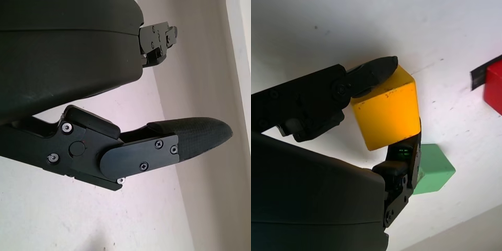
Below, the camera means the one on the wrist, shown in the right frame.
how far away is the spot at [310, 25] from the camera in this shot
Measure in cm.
Its depth is about 13.5cm.
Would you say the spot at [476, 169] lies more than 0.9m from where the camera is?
nope
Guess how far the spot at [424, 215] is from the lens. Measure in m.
Depth: 0.485m.
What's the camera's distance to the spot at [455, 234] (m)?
Around 0.631m.
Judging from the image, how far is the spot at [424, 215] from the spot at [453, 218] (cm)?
My estimate is 14.2cm.
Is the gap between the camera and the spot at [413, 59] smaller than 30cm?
yep
